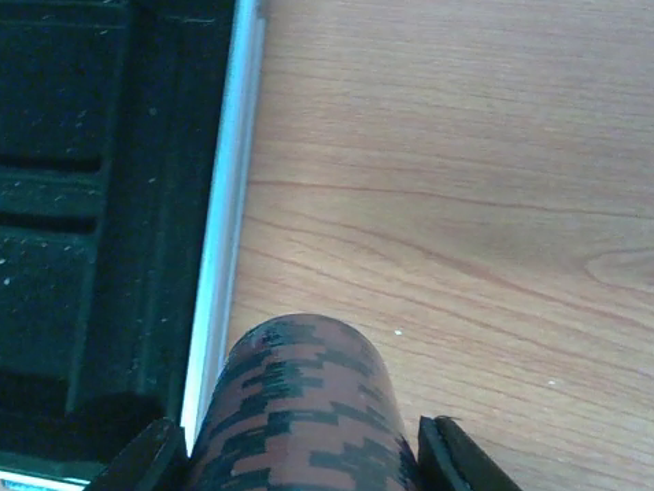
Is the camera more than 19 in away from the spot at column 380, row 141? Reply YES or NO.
NO

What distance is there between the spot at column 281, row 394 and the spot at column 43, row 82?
Somewhere around 8.0 in.

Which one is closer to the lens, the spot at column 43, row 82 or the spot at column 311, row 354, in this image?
The closer one is the spot at column 311, row 354.

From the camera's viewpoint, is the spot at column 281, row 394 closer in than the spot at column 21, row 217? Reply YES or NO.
YES

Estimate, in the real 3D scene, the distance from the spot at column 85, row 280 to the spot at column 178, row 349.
I get 1.8 in.

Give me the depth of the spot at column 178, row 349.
Looks like 8.2 in.

